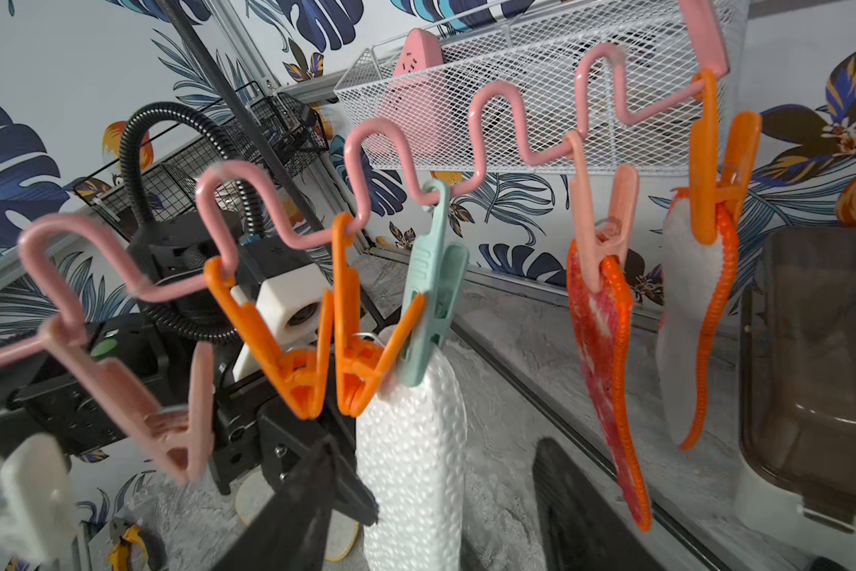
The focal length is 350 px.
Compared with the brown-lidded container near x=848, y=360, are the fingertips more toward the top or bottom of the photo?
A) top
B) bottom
B)
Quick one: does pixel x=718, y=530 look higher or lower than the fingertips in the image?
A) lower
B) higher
A)
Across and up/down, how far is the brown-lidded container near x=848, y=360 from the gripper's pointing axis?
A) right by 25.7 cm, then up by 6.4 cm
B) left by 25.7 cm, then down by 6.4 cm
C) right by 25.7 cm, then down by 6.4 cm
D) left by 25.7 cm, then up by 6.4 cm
C)
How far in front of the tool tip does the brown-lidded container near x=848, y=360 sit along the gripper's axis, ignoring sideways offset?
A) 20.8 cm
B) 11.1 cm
B)
